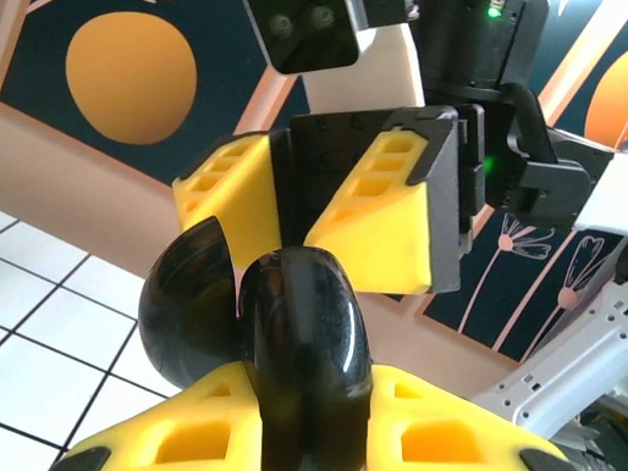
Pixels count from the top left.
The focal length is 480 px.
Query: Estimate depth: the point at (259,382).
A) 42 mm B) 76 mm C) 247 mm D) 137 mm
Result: B)
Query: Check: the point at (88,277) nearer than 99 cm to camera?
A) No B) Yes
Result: B)
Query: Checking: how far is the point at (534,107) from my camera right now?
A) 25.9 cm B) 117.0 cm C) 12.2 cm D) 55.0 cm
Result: A)
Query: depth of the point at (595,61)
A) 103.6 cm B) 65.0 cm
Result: B)
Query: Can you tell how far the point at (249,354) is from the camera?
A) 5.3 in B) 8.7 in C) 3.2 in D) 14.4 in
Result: C)
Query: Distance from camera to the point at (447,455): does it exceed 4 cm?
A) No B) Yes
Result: B)
